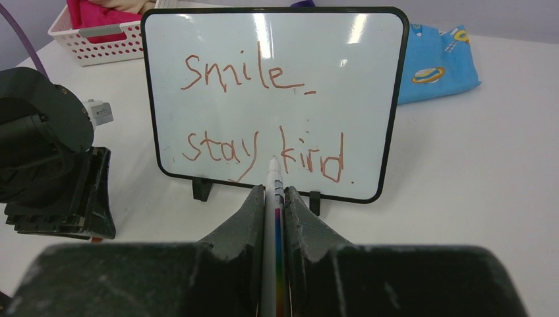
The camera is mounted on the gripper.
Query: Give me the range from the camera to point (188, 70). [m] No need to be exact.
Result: It's roughly 0.34m from the lens.
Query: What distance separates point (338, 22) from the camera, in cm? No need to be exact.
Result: 28cm.
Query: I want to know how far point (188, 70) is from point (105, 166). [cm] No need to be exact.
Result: I'd say 15cm.
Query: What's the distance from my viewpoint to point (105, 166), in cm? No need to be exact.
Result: It's 33cm away.
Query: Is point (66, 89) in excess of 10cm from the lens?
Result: yes
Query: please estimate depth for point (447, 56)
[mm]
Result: 479mm from the camera.
